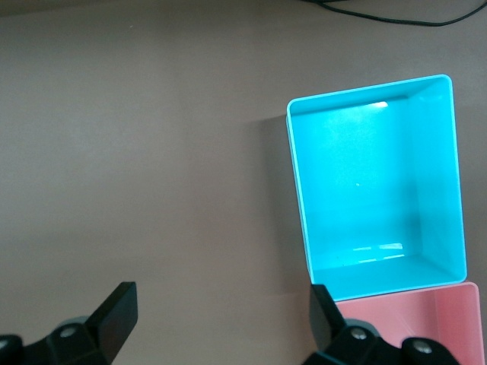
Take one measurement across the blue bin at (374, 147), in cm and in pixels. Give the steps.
True size ~ 32.6 cm
Opposite edges: (367, 86), (396, 291)
Size in pixels = sqrt((396 - 367)**2 + (291 - 86)**2) = 207 px
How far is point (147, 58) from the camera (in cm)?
52.8
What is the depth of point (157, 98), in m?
0.535
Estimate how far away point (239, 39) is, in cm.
52.3
